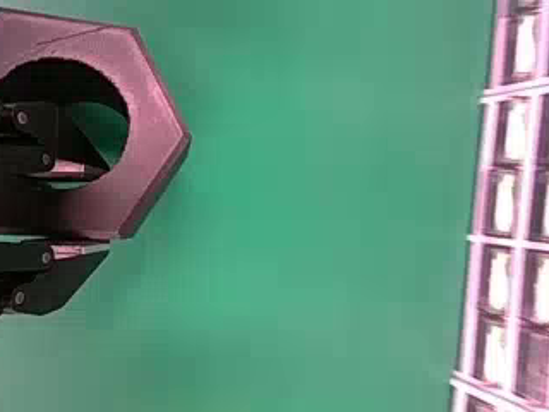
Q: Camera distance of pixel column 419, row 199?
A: 37.9 cm
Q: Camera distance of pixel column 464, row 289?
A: 42.8 cm
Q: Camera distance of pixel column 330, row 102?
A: 31.2 cm
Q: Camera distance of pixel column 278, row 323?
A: 29.4 cm
